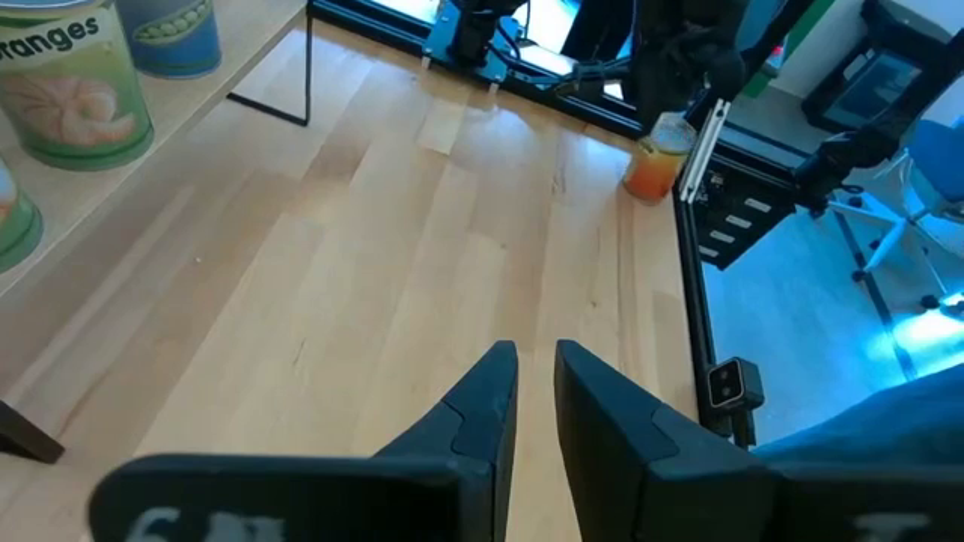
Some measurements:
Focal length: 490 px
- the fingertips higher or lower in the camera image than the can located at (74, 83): Lower.
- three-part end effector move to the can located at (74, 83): Left by 8.8 inches; up by 2.5 inches; forward by 6.8 inches.
